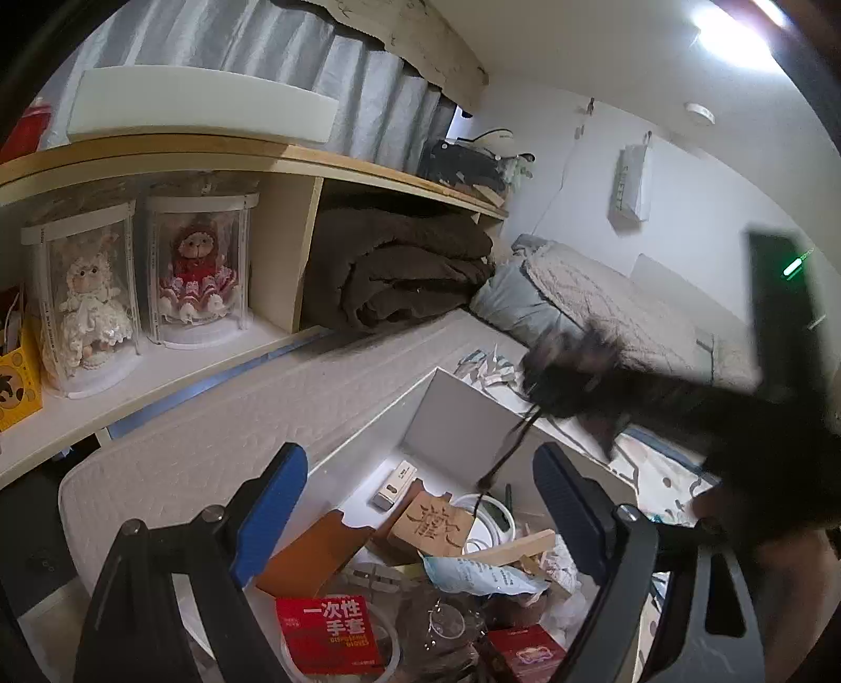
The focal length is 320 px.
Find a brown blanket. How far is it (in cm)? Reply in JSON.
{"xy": [378, 269], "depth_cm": 46.3}
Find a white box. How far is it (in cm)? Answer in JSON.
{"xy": [442, 425], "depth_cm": 34.9}
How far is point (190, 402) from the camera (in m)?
0.336
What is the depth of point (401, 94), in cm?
75.2
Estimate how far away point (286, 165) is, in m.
0.315
